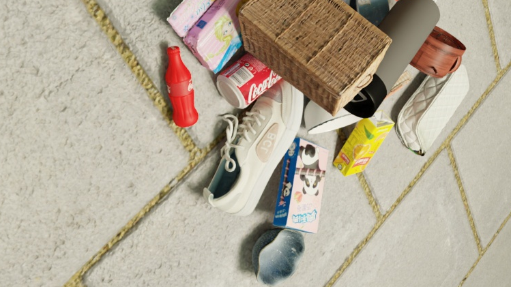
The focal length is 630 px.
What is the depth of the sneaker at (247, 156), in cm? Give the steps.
Edge pixels: (285, 81), (213, 207)
Real size across the line of sight ≈ 22.9 cm
Apparent size = √((285 - 213)² + (207 - 81)²) = 145 px
Distance = focal length · real size / apparent size = 630 · 22.9 / 145 = 99.5 cm
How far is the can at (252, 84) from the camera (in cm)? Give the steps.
Edge pixels: (223, 97), (264, 64)
Real size across the line of sight ≈ 8.2 cm
Apparent size = √((264 - 223)² + (97 - 64)²) = 53 px
Distance = focal length · real size / apparent size = 630 · 8.2 / 53 = 97.5 cm
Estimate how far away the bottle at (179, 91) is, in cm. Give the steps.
Edge pixels: (172, 46), (188, 127)
Real size across the line of sight ≈ 11.8 cm
Apparent size = √((188 - 172)² + (127 - 46)²) = 83 px
Distance = focal length · real size / apparent size = 630 · 11.8 / 83 = 89.6 cm
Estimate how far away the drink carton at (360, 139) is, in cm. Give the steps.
Edge pixels: (382, 113), (341, 173)
Real size across the line of sight ≈ 13.8 cm
Apparent size = √((382 - 341)² + (173 - 113)²) = 73 px
Distance = focal length · real size / apparent size = 630 · 13.8 / 73 = 119.1 cm
